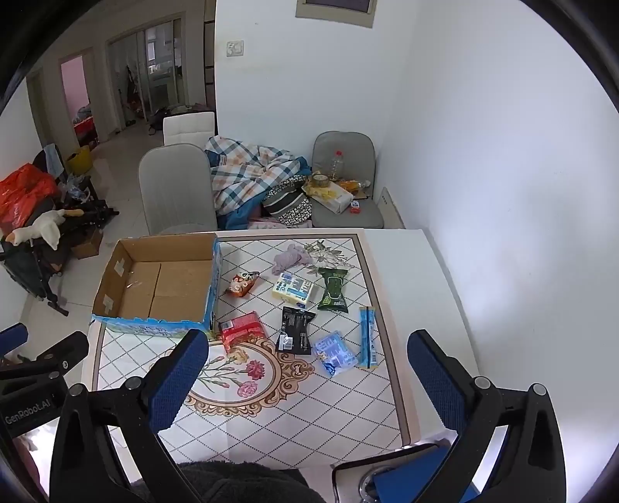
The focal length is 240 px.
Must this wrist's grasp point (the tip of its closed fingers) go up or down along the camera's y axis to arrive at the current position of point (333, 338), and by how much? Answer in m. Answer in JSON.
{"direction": "down", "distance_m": 0.135}

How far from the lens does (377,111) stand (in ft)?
3.60

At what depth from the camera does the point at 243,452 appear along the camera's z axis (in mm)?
370

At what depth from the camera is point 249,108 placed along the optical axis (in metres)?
1.07

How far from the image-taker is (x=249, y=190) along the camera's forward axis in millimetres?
1118

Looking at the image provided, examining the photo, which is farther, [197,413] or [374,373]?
[374,373]

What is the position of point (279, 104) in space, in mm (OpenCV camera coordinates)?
(-150, -841, 1064)

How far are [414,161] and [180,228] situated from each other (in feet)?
3.82

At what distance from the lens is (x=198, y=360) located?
94 millimetres

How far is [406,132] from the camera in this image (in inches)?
38.08

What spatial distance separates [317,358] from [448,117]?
0.91m

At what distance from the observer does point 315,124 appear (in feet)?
3.85

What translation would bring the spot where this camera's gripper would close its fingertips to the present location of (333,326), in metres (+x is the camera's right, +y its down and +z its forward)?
(0.065, 0.123, 0.451)

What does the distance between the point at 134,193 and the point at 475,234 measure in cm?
267.3

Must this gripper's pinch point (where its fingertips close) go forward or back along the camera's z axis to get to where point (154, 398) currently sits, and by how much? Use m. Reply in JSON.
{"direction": "back", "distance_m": 0.071}

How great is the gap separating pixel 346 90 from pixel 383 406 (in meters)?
1.36

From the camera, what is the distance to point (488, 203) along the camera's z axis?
53.3cm

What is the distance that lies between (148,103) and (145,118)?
0.31 meters

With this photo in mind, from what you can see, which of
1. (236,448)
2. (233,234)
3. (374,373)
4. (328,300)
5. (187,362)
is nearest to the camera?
(187,362)

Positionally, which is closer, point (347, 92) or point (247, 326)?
point (247, 326)

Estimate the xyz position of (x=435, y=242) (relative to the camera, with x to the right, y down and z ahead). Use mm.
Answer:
(493, -76, 824)

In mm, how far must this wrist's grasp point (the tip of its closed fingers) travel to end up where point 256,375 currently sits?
432

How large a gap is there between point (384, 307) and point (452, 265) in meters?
0.33

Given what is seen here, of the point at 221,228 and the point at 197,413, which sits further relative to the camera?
the point at 221,228

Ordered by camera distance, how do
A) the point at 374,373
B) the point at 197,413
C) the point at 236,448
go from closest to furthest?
the point at 236,448, the point at 197,413, the point at 374,373

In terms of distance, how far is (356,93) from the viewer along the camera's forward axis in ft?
3.34

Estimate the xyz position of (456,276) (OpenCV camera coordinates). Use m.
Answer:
(0.505, 0.046, 0.694)
